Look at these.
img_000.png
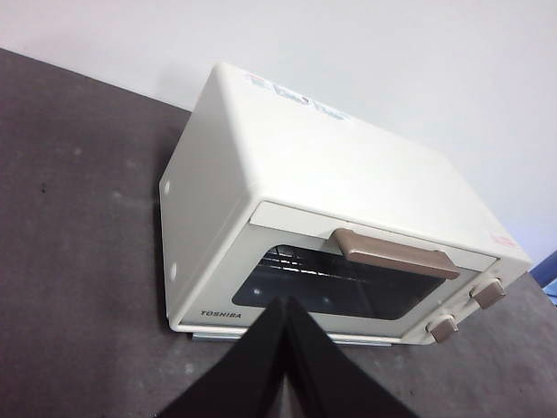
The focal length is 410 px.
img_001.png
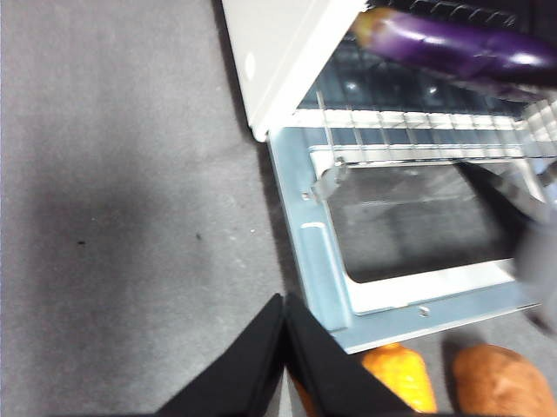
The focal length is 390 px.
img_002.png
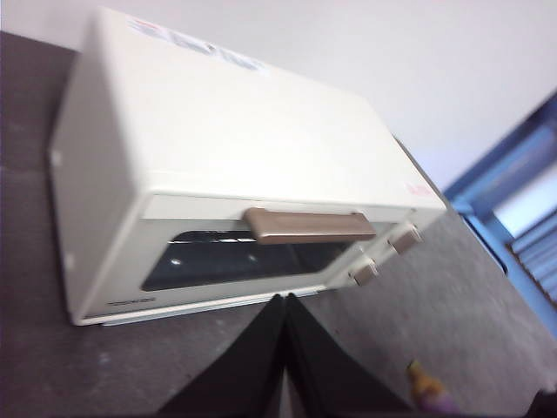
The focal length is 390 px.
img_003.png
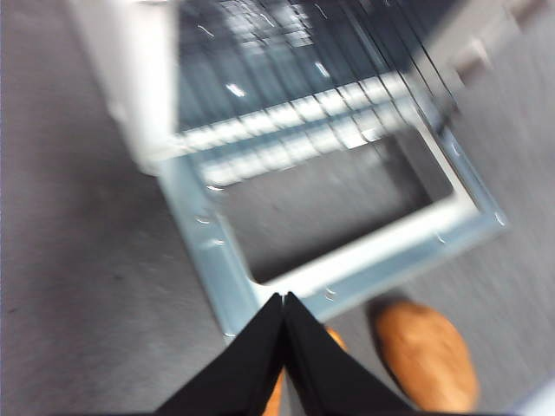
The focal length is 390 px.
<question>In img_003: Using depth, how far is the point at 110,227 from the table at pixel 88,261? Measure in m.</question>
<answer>approx. 0.032m</answer>
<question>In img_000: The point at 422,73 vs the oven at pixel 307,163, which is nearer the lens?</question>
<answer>the oven at pixel 307,163</answer>
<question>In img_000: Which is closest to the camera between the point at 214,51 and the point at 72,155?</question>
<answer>the point at 72,155</answer>
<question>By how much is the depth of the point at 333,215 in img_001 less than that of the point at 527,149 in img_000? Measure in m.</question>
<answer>0.623m</answer>
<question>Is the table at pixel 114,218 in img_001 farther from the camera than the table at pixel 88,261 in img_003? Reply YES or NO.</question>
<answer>NO</answer>
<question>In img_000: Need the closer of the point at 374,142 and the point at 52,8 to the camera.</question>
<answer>the point at 374,142</answer>
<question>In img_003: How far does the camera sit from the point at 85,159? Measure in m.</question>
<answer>approx. 0.343m</answer>
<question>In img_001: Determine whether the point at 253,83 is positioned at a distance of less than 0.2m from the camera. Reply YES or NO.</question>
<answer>NO</answer>
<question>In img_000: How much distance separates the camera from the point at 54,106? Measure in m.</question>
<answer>approx. 0.576m</answer>
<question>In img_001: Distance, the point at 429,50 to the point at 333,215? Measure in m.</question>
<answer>approx. 0.144m</answer>
